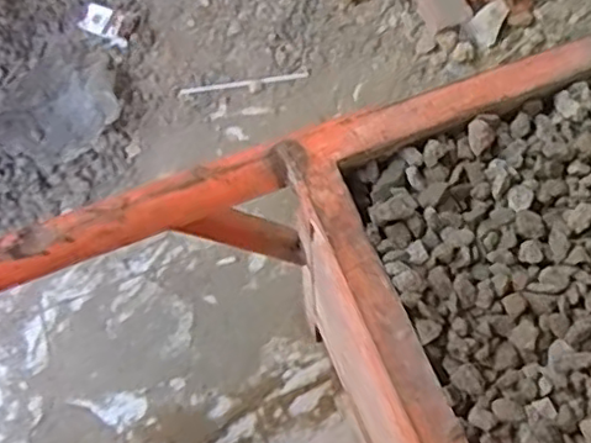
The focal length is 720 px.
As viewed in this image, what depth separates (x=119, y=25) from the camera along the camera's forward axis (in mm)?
1587

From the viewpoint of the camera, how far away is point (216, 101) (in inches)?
59.91

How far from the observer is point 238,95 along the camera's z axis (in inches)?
60.15

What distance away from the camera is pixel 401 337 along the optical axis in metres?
0.524

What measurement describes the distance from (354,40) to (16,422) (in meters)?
0.998

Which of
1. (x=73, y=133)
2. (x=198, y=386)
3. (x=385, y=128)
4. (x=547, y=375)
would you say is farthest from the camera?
(x=73, y=133)

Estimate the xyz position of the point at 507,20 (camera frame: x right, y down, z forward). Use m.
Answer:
(0.448, -0.426, 1.469)

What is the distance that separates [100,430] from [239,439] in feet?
0.829

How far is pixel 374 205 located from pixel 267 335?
2.587 ft

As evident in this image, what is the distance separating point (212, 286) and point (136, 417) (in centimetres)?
26.3

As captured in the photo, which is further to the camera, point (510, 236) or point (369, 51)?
point (369, 51)

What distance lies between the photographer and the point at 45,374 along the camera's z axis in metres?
1.359

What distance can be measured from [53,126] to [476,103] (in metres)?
1.119

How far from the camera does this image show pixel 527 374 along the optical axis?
0.516m

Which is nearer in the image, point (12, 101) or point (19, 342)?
point (19, 342)

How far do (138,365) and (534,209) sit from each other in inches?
37.13

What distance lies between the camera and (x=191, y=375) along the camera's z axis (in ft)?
4.308

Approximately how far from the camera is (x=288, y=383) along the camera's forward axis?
1294 mm

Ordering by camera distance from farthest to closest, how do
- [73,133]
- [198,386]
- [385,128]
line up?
1. [73,133]
2. [198,386]
3. [385,128]

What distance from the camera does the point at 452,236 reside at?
56.0cm

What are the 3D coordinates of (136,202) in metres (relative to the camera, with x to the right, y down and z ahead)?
(-0.123, -0.015, 0.571)

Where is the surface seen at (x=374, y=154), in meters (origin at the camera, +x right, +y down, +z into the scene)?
(0.066, -0.055, 0.590)

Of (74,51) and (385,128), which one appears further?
(74,51)
